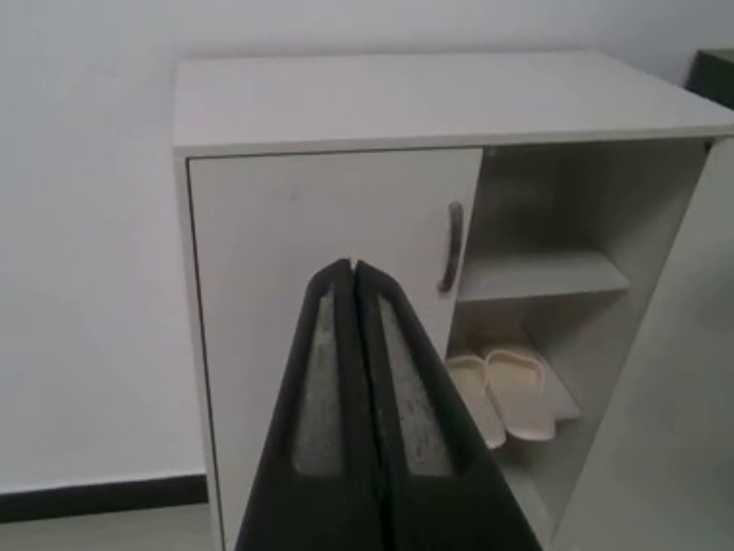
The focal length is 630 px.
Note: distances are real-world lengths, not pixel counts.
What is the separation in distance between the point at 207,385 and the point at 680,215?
401 millimetres

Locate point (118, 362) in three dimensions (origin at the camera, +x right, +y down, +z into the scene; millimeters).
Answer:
(-295, 103, 727)

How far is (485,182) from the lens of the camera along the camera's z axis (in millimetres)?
725

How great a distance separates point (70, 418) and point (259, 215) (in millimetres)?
496

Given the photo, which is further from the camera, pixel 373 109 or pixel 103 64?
pixel 103 64

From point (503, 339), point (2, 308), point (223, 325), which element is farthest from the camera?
point (503, 339)

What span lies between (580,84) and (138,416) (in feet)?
2.02

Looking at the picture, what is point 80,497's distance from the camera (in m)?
0.81

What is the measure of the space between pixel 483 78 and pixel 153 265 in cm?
38.1

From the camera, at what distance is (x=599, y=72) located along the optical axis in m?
0.60

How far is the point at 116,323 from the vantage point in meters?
0.70

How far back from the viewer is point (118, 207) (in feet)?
2.07

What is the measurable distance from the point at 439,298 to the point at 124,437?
0.51 meters

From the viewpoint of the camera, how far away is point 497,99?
49.8 centimetres

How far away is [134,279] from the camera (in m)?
0.68

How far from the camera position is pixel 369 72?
549 mm

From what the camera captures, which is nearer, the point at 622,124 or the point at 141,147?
the point at 622,124

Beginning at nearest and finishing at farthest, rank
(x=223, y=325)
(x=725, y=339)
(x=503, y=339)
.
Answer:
(x=223, y=325), (x=725, y=339), (x=503, y=339)

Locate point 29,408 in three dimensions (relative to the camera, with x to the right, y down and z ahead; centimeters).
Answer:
(-41.1, 16.2, 73.2)

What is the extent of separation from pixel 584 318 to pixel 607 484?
0.17 metres

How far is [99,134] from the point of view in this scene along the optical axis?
0.59 metres

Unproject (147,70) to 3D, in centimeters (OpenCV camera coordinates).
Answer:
(-20.1, -18.7, 57.5)
